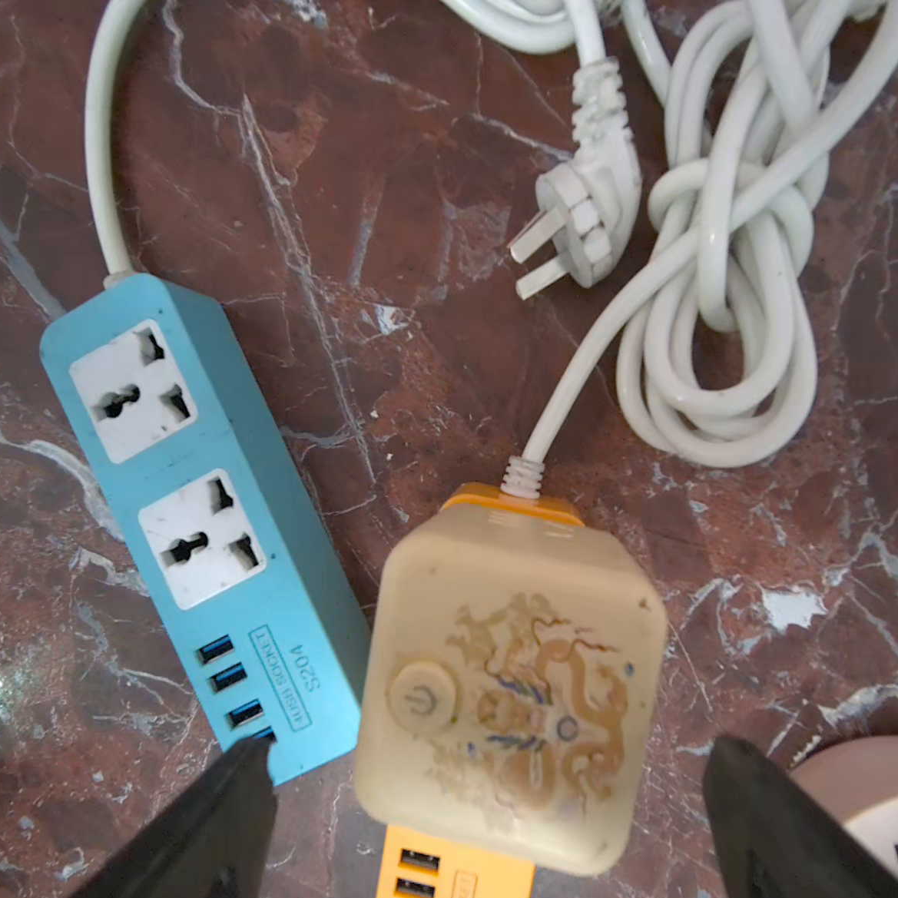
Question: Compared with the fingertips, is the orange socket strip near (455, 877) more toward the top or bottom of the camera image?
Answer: Bottom

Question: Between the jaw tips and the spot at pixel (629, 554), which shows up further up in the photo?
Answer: The spot at pixel (629, 554)

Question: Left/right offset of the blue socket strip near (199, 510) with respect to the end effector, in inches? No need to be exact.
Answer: Left by 4 in

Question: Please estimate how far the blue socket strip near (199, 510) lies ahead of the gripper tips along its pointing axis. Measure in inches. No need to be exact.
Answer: 3 in

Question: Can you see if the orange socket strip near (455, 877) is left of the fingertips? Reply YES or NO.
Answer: YES

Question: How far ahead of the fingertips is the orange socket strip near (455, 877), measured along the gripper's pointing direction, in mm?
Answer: 32 mm

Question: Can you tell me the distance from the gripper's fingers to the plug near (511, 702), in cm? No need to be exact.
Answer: 1 cm

